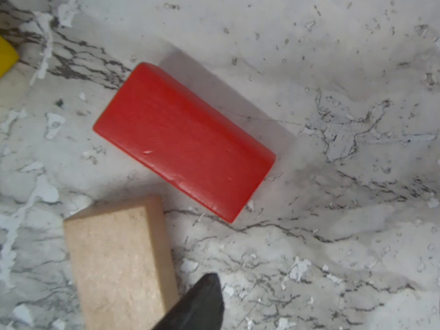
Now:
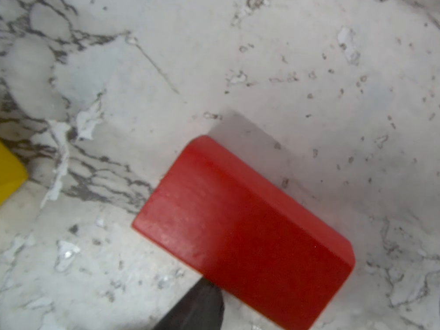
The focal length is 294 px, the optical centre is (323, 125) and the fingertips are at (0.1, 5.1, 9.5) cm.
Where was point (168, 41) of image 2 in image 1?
out of view
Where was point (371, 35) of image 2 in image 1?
out of view
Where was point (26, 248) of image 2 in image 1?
[19, 120]
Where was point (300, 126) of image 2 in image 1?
[244, 14]
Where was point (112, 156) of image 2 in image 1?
[89, 41]
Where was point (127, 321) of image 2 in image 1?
[108, 181]
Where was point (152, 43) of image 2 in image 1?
out of view
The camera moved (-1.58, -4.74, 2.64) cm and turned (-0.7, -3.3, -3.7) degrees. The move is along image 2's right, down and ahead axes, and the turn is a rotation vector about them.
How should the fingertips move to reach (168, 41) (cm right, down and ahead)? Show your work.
In image 1: out of view, so can't triangulate
Depth by eye ≈ 9.2 cm
Right of the camera = (x - centre x) * depth / focal length = (168 - 323) * 9.2 / 294 = -4.9 cm
Down from the camera = (y - centre y) * depth / focal length = (41 - 125) * 9.2 / 294 = -2.6 cm
From the fingertips = (right, down, depth) - fingertips = (-4.9, -2.6, 9.2) - (0.1, 5.1, 9.5) = (-5.0, -7.7, -0.3) cm
Between the fingers? no
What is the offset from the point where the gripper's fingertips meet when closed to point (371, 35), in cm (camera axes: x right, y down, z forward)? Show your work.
In image 1: out of view, so can't triangulate
Depth by eye ≈ 9.8 cm
Right of the camera ≈ 1.6 cm
Down from the camera ≈ -2.8 cm
From the fingertips = (right, down, depth) - fingertips = (1.6, -2.8, 9.8) - (0.1, 5.1, 9.5) = (1.5, -7.9, 0.3) cm
Between the fingers? no
